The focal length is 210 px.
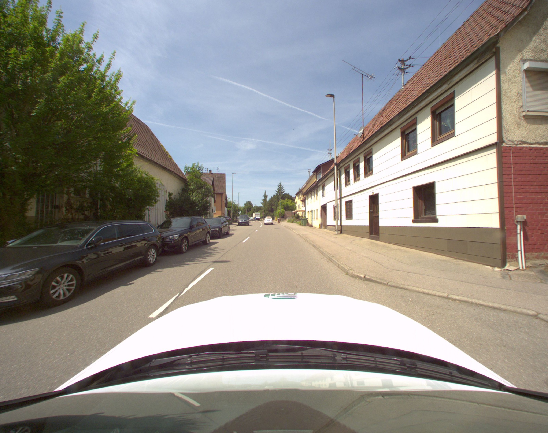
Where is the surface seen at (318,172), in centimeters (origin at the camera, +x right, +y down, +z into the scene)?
(499, -507, 2487)

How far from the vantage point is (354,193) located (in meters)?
12.7

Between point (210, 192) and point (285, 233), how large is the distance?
9509 mm

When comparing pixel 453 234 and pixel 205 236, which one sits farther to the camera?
pixel 205 236

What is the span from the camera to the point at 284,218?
57208 millimetres

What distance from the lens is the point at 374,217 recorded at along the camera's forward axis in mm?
10685

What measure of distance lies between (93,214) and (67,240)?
21.0 ft

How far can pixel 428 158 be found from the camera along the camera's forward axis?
6930 mm

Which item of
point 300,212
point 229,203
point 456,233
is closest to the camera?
point 456,233

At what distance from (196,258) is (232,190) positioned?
34.0m

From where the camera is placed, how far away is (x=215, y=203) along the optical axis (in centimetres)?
4706

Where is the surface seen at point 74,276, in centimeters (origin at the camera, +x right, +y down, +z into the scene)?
(-385, 115, 389)

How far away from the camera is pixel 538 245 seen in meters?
4.81

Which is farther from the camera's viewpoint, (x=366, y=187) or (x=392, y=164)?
(x=366, y=187)

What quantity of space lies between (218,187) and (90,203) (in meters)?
39.1

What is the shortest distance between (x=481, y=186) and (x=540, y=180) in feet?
3.83

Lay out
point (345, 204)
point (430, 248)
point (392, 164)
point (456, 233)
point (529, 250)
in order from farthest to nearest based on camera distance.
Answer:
point (345, 204), point (392, 164), point (430, 248), point (456, 233), point (529, 250)

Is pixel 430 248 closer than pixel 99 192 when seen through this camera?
Yes

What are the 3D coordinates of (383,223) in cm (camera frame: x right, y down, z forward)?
(488, 38, 946)

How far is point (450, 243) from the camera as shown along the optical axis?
602 cm

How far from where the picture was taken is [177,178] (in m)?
20.0

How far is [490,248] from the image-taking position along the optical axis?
495 cm

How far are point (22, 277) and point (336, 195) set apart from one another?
14164mm
